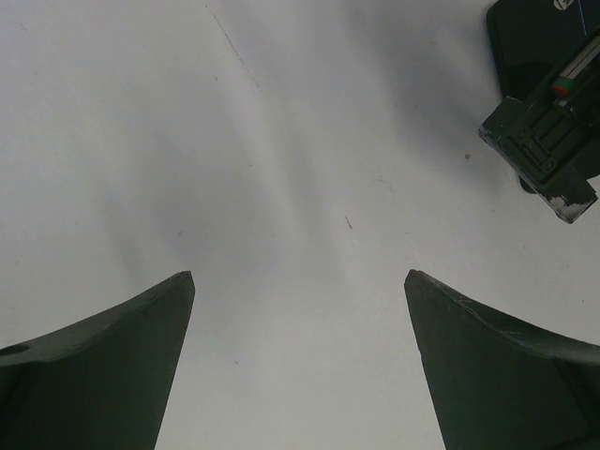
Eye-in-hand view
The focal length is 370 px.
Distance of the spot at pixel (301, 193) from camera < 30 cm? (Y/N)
Y
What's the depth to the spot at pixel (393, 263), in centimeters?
Maybe 27.3 cm.
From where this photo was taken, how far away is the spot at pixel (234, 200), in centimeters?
The depth is 25.3 cm.
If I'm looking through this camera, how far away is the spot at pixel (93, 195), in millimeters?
239 mm, roughly.
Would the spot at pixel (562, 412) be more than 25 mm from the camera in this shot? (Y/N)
Y
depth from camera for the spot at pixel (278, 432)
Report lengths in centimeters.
26.9 cm from the camera.
